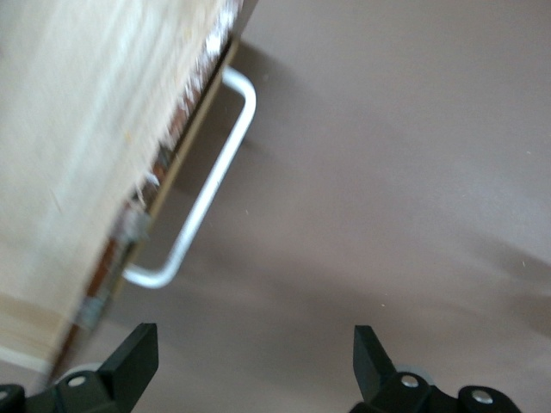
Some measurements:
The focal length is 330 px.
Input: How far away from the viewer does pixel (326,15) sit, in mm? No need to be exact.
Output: Approx. 358 millimeters.
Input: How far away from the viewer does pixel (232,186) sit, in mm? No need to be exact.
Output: Approx. 383 millimeters.
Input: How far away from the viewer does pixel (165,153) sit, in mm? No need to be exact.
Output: Approx. 205 millimeters.
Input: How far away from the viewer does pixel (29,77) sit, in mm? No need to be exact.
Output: Approx. 241 millimeters.
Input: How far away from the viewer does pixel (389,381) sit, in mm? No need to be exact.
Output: Approx. 107 millimeters.
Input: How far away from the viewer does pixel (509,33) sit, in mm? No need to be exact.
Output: Approx. 380 millimeters.
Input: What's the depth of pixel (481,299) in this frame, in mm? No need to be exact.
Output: Approx. 438 millimeters.
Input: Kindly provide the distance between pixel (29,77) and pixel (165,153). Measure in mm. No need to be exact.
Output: Approx. 133 millimeters.
